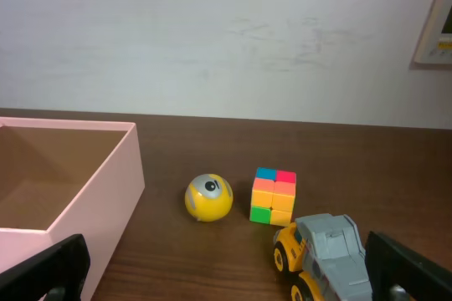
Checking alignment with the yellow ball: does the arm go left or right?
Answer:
left
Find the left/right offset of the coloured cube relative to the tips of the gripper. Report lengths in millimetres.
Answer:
right 61
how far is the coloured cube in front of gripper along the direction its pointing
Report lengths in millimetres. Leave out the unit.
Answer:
191
